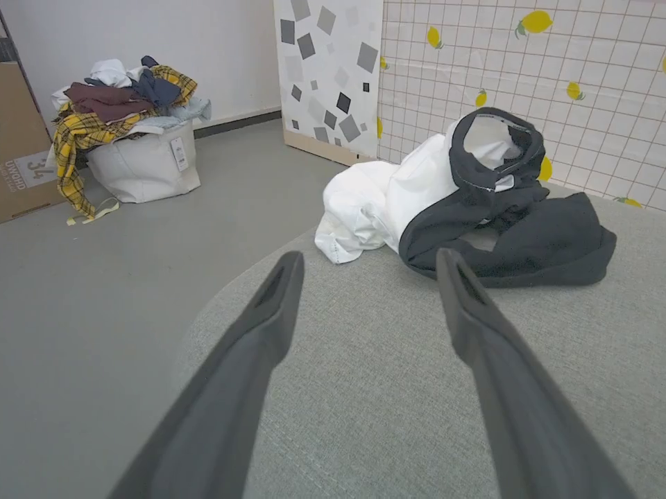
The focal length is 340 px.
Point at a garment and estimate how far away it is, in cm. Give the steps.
Location: (109, 101)
Edges: (106, 123), (110, 87)
Size in the image = √((110 − 106)² + (123 − 87)²) = 36 px
Real size ≈ 10.5 cm
Depth = focal length × real size / size in the image = 340 × 10.5 / 36 = 99.2 cm
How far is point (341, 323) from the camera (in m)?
0.284
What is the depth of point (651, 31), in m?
0.716
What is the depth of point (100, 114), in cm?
99.6
